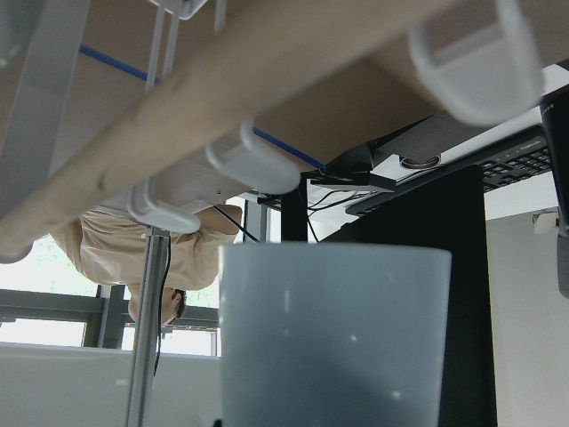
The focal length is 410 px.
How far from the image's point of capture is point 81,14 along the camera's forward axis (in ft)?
0.685

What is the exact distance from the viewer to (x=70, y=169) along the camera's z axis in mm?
97

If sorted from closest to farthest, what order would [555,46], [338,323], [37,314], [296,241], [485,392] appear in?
[338,323] < [555,46] < [485,392] < [296,241] < [37,314]

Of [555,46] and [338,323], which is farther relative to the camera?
[555,46]

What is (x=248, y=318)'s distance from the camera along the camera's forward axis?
0.119m

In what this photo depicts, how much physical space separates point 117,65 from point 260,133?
0.147m

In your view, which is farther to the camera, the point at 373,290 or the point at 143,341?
the point at 143,341

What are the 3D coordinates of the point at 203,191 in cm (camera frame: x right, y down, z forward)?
(-11.8, -2.9, 58.6)

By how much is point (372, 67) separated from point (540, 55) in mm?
122

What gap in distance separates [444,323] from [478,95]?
0.245ft

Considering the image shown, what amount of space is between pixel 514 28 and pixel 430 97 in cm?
30.2

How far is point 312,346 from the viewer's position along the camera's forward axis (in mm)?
110

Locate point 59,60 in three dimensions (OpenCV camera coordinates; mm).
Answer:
(-108, -73, 196)

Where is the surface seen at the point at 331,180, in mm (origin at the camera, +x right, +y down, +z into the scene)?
(76, -53, 686)

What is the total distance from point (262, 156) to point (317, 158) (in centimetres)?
35.4

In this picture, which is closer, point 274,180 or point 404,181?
point 274,180

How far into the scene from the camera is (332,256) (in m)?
0.108

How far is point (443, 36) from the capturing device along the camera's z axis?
28.6 centimetres

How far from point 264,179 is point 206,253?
1290 mm

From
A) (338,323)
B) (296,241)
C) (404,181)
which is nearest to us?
(338,323)

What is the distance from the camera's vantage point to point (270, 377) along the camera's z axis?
11.6 cm

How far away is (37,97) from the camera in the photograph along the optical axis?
186 mm

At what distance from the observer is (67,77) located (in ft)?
0.648
